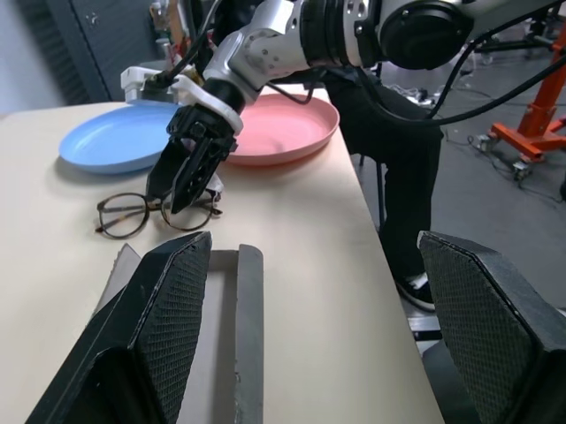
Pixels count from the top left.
pixel (252, 336) distance from lens - 21.2 cm
pixel (409, 409) distance from lens - 20.2 cm
pixel (126, 308) distance from lens - 6.4 cm
pixel (217, 145) distance from lens - 33.2 cm
pixel (309, 57) distance from lens - 32.0 cm
